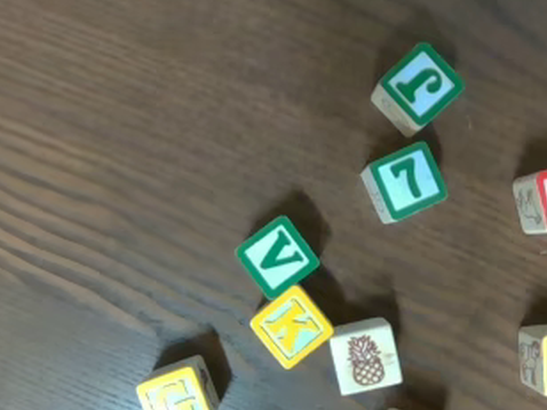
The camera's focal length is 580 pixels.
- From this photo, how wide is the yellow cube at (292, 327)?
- about 30 mm
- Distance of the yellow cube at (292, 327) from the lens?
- about 276 mm
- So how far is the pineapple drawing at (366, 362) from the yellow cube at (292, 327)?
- about 39 mm
